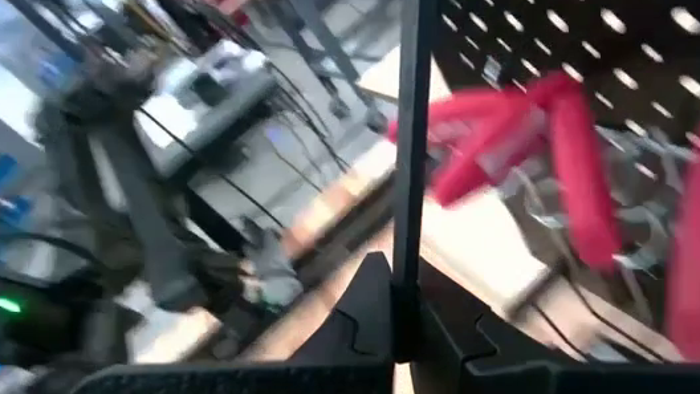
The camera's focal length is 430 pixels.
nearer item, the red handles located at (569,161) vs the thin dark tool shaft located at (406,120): The thin dark tool shaft.
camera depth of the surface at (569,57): 17.4 cm.
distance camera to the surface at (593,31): 15.6 cm.
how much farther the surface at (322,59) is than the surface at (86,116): 227.6 cm.
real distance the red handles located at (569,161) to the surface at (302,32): 273.4 cm.
